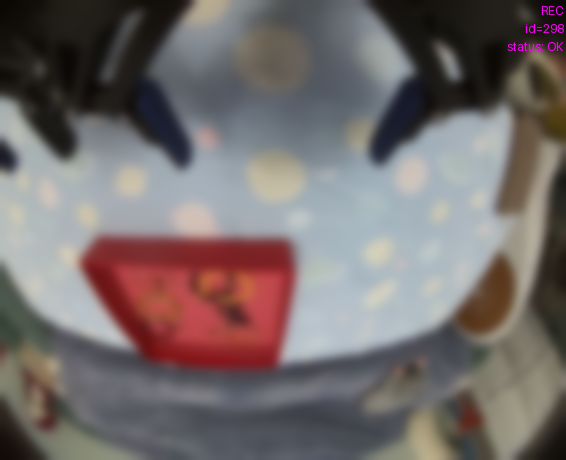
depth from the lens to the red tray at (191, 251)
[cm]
19.9 cm
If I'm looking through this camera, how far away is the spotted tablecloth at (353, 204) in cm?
21.8 cm
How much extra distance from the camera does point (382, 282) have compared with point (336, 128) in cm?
12.3 cm
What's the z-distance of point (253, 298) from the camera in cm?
27.7 cm
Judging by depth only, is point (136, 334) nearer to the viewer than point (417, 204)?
no
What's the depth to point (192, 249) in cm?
20.1 cm
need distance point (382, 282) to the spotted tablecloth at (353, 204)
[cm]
15.1 cm
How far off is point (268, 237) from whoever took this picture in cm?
22.7 cm
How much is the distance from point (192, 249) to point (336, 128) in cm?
17.7 cm
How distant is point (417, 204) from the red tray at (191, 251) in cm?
26.0 cm
